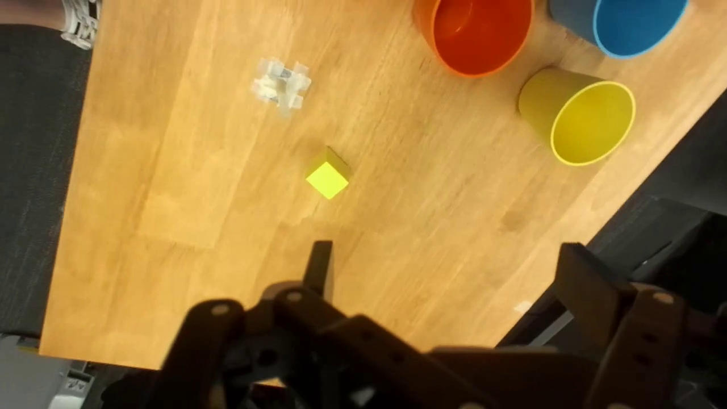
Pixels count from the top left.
Q1. Suppose the robot wants the yellow cup at (x=586, y=118) dead centre in its view. Should it rotate the camera right or left?
(1) right
(2) left
A1. 1

Q2. Quick one: tapping the orange-red cup at (x=475, y=30) to move it farther from the yellow cup at (x=586, y=118). right or left side, as seen in the image?
(1) right
(2) left
A2. 1

Q3. After mirroring the image horizontally, which of the two has the larger x coordinate, the orange-red cup at (x=475, y=30) or the yellow cube at (x=329, y=174)?
(1) the yellow cube
(2) the orange-red cup
A3. 1

